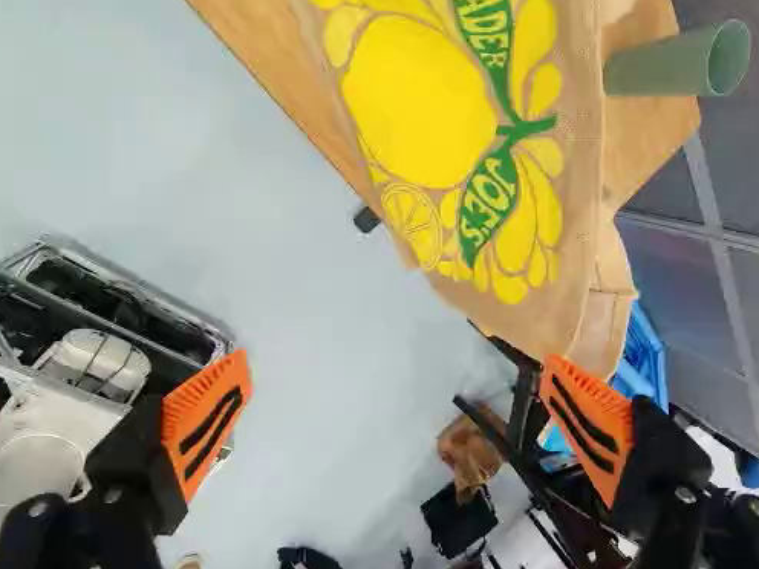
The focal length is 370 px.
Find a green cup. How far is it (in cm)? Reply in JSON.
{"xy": [703, 61], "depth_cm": 44.0}
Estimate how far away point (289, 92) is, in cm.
43.5
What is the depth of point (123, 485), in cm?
10.5
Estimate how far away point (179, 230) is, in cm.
103.1
